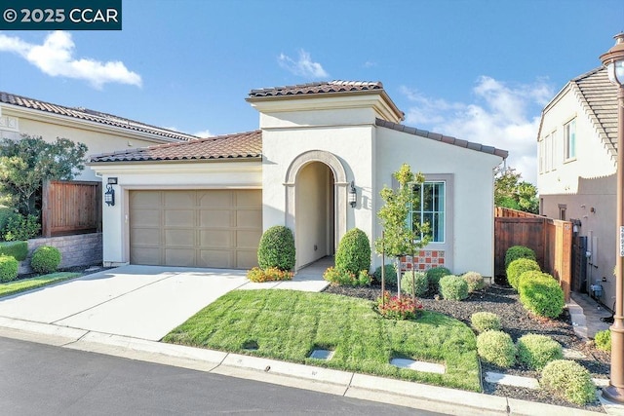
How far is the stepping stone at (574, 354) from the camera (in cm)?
661.5
